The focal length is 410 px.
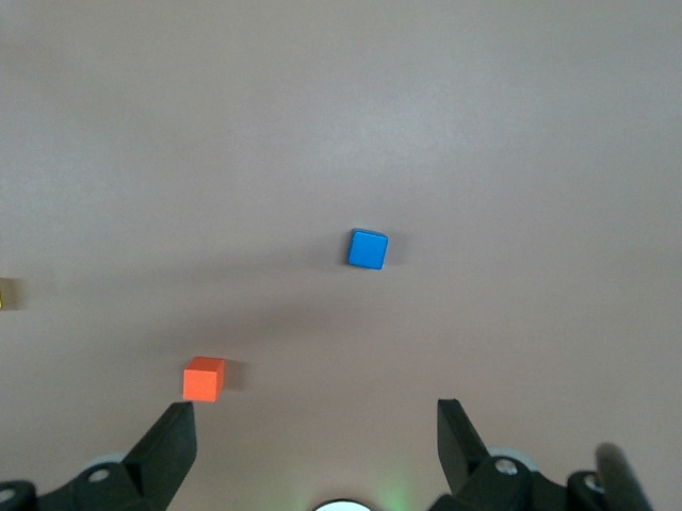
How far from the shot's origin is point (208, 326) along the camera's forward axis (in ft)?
2.170

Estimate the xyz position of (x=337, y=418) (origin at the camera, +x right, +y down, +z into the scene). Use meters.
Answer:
(-0.011, 0.273, 0.694)

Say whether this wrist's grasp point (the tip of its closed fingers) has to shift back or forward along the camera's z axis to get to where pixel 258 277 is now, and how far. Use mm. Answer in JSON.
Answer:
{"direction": "forward", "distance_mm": 485}

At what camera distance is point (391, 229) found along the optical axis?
0.641m

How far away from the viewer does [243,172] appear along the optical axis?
622 mm

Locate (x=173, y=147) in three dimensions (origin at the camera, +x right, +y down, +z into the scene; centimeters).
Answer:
(-25.5, -16.4, 61.3)

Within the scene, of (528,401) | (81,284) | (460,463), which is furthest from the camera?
(528,401)

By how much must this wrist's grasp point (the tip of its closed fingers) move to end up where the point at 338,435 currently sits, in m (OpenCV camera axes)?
(0.002, 0.245, 0.536)

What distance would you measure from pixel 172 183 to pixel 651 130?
2.404 feet

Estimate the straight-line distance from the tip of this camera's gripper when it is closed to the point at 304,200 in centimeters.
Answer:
49.2

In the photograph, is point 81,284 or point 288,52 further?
point 81,284

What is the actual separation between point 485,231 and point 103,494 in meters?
0.622

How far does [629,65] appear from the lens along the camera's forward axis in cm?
60.4

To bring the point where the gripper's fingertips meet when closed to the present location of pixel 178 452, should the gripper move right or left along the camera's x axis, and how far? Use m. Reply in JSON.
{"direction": "left", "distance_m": 0.044}

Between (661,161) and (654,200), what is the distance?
6.0 cm

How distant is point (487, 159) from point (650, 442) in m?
0.576

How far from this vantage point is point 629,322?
0.674m

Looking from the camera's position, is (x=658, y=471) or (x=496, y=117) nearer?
(x=496, y=117)

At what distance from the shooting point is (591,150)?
625mm

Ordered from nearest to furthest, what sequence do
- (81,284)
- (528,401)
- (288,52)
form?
(288,52) → (81,284) → (528,401)

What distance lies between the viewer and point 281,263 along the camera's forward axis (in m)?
0.646

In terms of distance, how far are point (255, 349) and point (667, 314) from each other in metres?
0.679

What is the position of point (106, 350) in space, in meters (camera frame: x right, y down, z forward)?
(-0.387, 0.152, 0.665)

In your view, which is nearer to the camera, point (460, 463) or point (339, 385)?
point (460, 463)

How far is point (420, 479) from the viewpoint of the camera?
0.717 m

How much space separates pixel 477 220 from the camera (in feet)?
2.102

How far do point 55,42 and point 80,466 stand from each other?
0.679m
